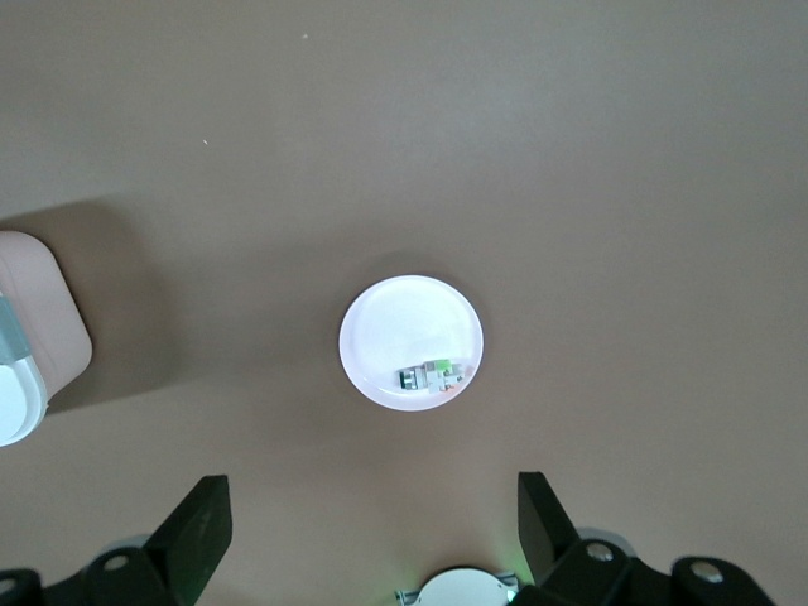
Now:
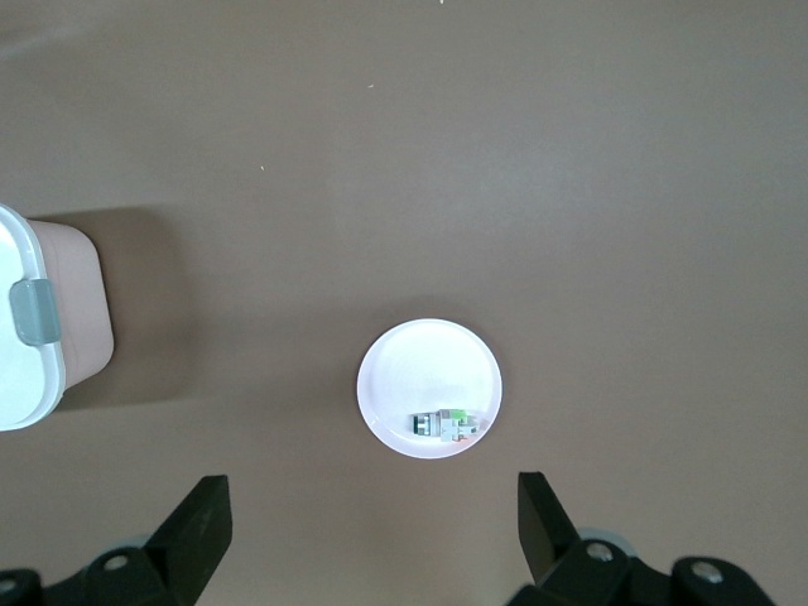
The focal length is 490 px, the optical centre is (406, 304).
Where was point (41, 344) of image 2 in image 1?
[12, 361]
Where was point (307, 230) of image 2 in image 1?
[264, 201]
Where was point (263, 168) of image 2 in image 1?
[206, 142]
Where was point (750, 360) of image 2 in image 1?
[726, 274]
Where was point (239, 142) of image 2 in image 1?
[175, 117]
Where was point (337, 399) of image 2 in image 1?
[323, 366]
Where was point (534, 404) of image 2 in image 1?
[517, 345]
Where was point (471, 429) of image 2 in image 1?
[457, 378]
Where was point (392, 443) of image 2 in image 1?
[382, 401]
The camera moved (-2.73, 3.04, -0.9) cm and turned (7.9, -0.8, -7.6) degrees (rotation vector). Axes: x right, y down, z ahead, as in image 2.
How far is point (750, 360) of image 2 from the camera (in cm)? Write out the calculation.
In image 1: (726, 274)
Lens distortion: small
Corrected for the turn = (726, 274) rotated by (-7.9, 0.8, 7.6) degrees = (735, 385)
Shift in y = 385 - 360 = 25 px
Pixels from centre = 385 - 304 = 81 px
Depth = (focal length * move down - pixels from centre * move ahead) / shift = (490 * 3.04 - 81 * (-0.9)) / 25 = (1489.6 - (-72.9)) / 25 = 1562.5 / 25 = 62.5 cm
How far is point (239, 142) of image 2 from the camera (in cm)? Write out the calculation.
In image 1: (175, 117)
Lens distortion: small
Corrected for the turn = (175, 117) rotated by (-7.9, 0.8, 7.6) degrees = (214, 165)
Shift in x = 214 - 239 = -25 px
Pixels from centre = 214 - 406 = -192 px
Depth = (focal length * move right - pixels from centre * move ahead) / shift = (490 * (-2.73) - (-192) * (-0.9)) / (-25) = (-1337.7 - 172.8) / (-25) = -1510.5 / (-25) = 60.4 cm
